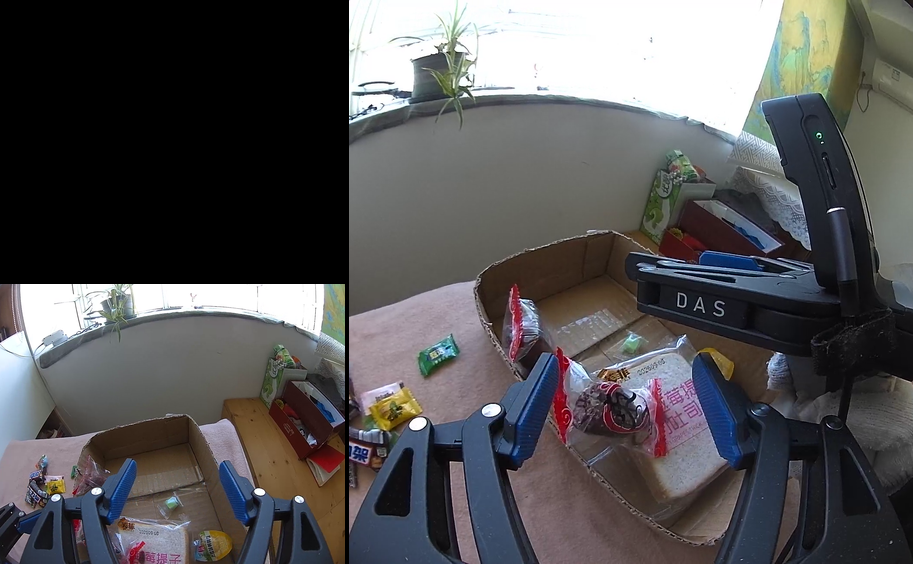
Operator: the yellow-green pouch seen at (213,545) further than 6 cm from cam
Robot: Yes.
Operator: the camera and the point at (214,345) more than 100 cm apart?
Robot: No.
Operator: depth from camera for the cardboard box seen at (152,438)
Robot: Approximately 23 cm.
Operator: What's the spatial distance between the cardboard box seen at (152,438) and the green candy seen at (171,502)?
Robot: Approximately 10 cm.
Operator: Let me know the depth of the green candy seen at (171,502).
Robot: Approximately 17 cm.
